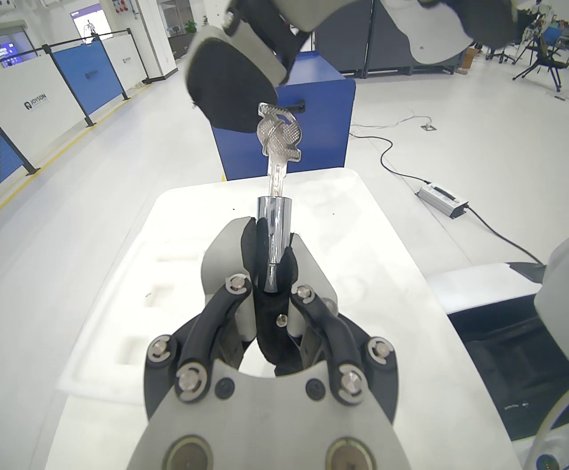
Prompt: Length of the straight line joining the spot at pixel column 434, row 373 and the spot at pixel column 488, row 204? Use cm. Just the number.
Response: 164.0

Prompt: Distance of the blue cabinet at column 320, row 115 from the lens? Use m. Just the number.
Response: 0.590

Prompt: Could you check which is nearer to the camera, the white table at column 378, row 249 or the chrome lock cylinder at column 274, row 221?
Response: chrome lock cylinder

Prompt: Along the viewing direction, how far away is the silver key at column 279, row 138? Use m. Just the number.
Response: 0.122

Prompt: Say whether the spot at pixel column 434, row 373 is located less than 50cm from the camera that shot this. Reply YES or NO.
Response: YES.

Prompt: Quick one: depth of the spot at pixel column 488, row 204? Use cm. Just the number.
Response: 131.2

